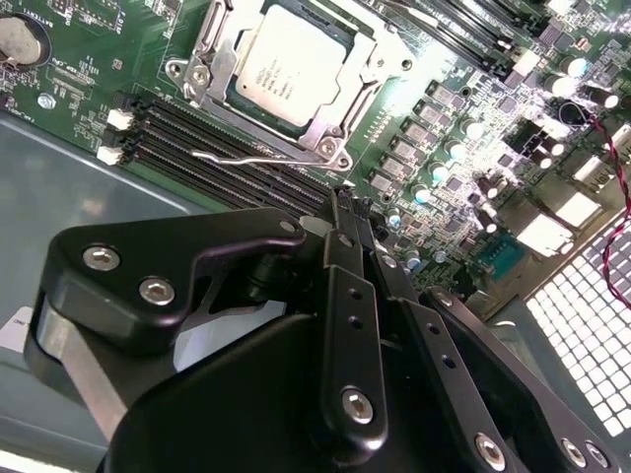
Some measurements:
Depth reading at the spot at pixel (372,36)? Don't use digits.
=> one hundred seventy-two millimetres
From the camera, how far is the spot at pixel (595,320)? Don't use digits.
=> one hundred sixty-eight millimetres
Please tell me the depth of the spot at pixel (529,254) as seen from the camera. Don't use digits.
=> two hundred fifteen millimetres
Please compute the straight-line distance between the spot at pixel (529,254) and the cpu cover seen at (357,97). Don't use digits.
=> one hundred twenty-nine millimetres
